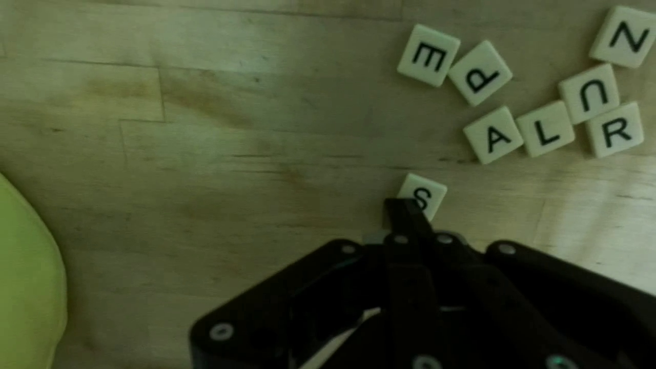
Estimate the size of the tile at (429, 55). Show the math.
Physical size: about 1.9 cm
Endpoints: (406, 46), (451, 64)
Size in the image = sqrt((451 - 406)^2 + (64 - 46)^2) = 48 px
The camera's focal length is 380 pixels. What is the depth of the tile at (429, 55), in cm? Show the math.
Distance = focal length * physical size / size in the image = 380 * 1.9 / 48 = 15.0 cm
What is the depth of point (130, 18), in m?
0.151
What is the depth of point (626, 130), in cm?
15.2
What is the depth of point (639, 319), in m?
0.090
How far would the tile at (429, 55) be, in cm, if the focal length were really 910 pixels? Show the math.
Distance = focal length * physical size / size in the image = 910 * 1.9 / 48 = 36.0 cm
